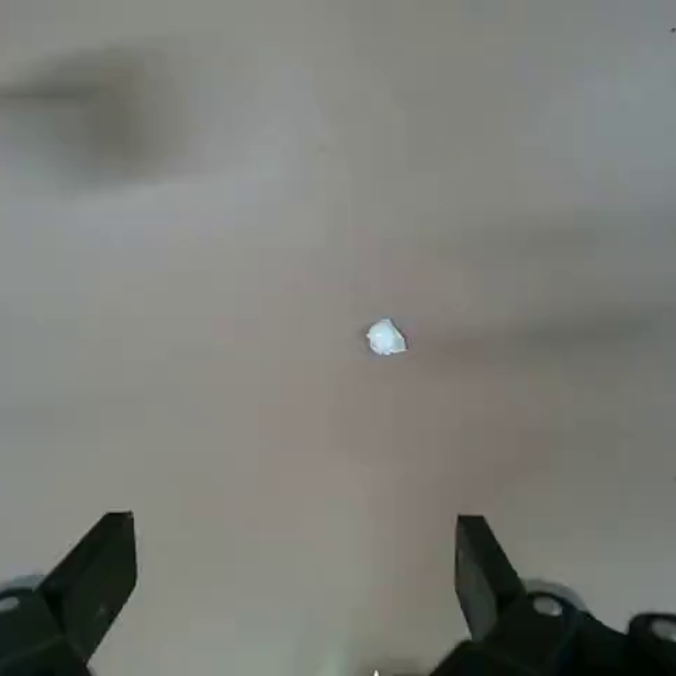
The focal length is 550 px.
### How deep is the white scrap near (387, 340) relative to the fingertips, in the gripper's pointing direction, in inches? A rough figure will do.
Approx. 15 inches

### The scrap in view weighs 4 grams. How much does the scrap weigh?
4 grams

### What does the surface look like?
Smooth, plain greyish-beige surface

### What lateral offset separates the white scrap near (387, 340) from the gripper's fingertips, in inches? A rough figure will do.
2 inches to the right

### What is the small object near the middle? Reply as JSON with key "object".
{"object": "small crumpled white scrap"}

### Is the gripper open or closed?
The gripper is open.

